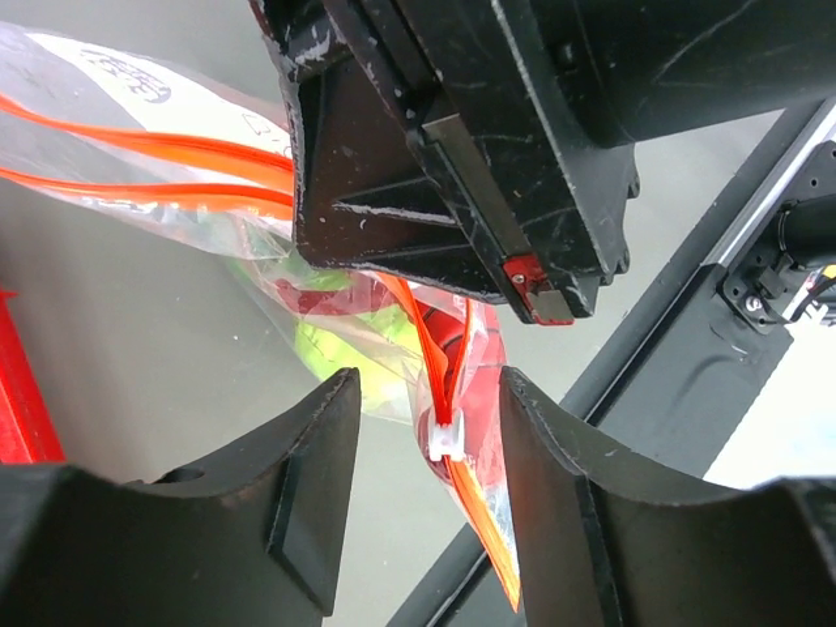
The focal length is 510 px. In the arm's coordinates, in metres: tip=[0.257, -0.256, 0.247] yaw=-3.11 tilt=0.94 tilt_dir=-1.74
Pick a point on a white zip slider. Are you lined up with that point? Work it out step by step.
White zip slider: pixel (444, 438)
Going straight down, the gripper lands at: (423, 378)
Offset right in the picture ≈ 0.006 m
Offset up in the picture ≈ -0.017 m
Picture right, in the arm's axes = (cos(yaw), sin(yaw)) = (cos(-3.11), sin(-3.11)) = (-1.000, -0.032)
Picture up, in the arm's axes = (-sin(yaw), cos(yaw)) = (0.032, -1.000)
Move = offset right × picture right + offset up × picture up = 0.006 × (-1.000, -0.032) + (-0.017) × (0.032, -1.000) = (-0.007, 0.017) m
New position = tip + move = (0.257, -0.256) + (-0.007, 0.017) = (0.250, -0.239) m
Distance to move = √((-0.007)² + 0.017²) = 0.018 m
Lined up (within 0.02 m)? 0.018 < 0.02, so yes
